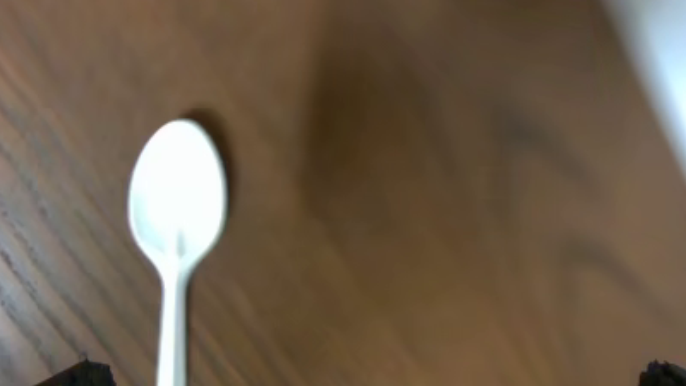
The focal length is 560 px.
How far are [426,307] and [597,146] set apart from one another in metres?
0.139

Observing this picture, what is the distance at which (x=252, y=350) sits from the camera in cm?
26.8

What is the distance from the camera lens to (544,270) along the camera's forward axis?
0.315 metres

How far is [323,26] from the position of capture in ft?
0.873

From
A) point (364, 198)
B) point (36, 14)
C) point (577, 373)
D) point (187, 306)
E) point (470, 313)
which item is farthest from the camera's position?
point (577, 373)

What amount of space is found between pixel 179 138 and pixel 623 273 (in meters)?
0.270

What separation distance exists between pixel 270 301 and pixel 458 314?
0.104 meters

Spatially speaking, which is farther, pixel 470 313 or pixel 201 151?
pixel 470 313

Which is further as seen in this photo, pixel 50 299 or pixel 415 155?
pixel 415 155

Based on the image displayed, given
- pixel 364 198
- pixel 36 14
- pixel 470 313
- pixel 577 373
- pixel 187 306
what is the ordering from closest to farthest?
pixel 36 14 → pixel 187 306 → pixel 364 198 → pixel 470 313 → pixel 577 373

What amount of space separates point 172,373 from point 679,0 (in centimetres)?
30.4

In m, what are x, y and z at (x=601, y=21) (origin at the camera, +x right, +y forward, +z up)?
(0.149, 0.313, 0.099)

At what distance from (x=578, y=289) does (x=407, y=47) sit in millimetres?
175

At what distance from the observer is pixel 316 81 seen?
0.877 ft

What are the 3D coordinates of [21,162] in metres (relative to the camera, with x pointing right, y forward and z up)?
(-0.131, 0.233, 0.013)

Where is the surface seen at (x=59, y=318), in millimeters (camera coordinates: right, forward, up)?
(-121, 242, -53)

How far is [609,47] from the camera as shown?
31.6 cm

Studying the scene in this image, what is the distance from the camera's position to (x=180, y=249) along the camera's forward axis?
245 mm

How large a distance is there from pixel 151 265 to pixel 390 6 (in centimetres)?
16.7

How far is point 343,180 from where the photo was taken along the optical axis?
27.6 cm

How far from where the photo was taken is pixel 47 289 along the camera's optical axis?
23.9cm

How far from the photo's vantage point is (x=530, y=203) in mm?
309
